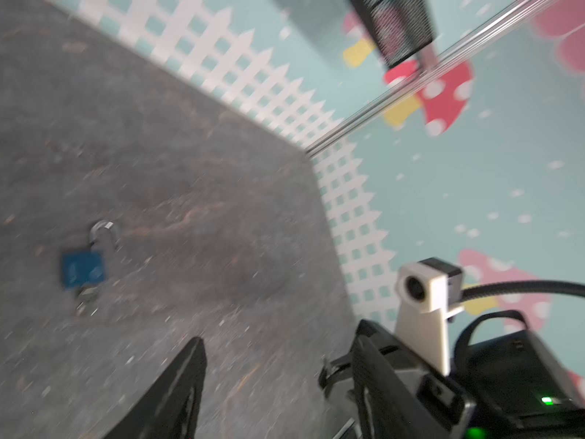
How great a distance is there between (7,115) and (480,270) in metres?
0.88

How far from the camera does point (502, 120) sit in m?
0.62

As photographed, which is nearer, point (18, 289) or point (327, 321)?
point (18, 289)

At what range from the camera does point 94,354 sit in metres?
0.26

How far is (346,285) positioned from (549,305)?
0.45m

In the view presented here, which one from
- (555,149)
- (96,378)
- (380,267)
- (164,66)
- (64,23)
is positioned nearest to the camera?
(96,378)

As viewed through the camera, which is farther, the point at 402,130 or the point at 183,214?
the point at 402,130

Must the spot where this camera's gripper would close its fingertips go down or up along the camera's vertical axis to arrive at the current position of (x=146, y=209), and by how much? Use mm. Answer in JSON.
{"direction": "up", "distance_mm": 63}

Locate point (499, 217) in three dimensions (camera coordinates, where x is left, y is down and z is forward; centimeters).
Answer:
(-48.3, -0.6, 60.7)

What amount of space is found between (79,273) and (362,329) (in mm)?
310

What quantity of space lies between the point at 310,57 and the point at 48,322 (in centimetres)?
65.9

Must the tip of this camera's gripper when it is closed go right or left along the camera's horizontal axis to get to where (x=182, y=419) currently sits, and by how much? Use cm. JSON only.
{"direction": "left", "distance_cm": 2.7}

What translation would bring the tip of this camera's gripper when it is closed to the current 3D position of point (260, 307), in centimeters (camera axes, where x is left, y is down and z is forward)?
(5.4, 10.6, 36.8)

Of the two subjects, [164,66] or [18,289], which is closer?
[18,289]

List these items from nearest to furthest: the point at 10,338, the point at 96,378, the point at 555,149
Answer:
the point at 10,338 < the point at 96,378 < the point at 555,149

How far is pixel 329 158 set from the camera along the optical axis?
91.6 cm

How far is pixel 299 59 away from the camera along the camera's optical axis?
23.33 inches

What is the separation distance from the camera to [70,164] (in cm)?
29.2

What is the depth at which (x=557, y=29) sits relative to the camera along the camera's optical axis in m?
0.58

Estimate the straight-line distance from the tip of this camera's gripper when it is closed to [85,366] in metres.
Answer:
0.28

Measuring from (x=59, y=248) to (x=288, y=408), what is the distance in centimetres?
41.1

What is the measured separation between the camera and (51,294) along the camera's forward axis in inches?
9.52

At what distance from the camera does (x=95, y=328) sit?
262 mm

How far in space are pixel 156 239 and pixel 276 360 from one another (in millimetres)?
289

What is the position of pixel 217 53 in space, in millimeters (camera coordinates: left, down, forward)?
(167, -344, 523)

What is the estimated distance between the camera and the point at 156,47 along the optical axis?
0.47 metres

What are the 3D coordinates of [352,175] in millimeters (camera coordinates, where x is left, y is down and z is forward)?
(-202, -142, 851)
